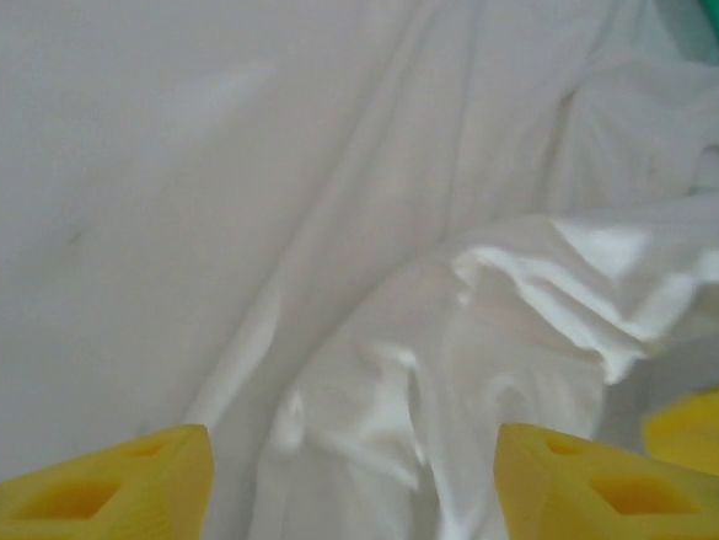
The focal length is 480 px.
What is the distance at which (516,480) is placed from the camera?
8.4 centimetres

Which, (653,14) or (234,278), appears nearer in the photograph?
(234,278)

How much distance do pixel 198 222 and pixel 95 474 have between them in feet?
0.491

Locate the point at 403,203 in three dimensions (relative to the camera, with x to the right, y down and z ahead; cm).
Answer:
(2.3, -3.4, 24.9)

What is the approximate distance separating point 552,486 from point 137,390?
0.161 meters

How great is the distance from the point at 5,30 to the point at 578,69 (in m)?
0.327

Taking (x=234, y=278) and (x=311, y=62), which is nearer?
(x=234, y=278)

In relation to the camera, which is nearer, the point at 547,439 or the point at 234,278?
the point at 547,439

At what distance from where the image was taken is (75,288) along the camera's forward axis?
18.3 centimetres

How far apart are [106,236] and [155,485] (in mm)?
150

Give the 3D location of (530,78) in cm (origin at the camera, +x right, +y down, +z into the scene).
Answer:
(10.9, -12.2, 30.8)

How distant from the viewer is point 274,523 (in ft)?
0.620

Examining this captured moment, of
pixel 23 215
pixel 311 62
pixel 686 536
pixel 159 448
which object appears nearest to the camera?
pixel 686 536

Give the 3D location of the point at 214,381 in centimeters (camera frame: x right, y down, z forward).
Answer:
(-5.9, 4.5, 19.4)

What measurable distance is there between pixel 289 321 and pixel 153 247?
2.56 inches

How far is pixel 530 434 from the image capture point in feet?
0.274

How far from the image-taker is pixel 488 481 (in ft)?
0.731

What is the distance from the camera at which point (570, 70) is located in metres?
0.324

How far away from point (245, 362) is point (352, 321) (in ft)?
0.168

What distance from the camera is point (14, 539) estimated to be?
5.7 cm

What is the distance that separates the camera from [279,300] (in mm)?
212

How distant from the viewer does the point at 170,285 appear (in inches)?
7.74

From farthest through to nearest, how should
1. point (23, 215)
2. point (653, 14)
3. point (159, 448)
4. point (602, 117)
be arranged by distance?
point (653, 14), point (602, 117), point (23, 215), point (159, 448)
